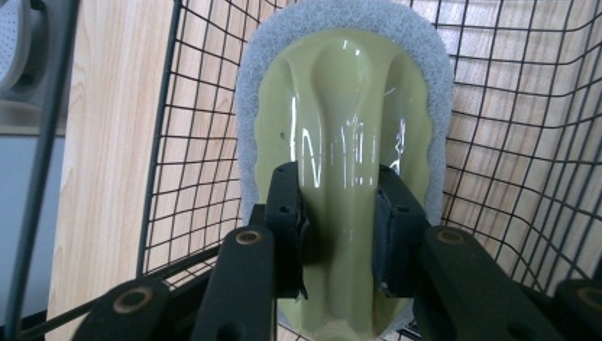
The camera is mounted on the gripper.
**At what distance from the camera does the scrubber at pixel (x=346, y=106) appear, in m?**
0.084

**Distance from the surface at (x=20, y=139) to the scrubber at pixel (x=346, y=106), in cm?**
132.5

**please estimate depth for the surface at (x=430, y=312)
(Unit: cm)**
7.0

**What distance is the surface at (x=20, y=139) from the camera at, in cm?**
102.1

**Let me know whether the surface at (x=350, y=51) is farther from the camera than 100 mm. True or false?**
False

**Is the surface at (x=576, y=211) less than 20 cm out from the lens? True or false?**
True

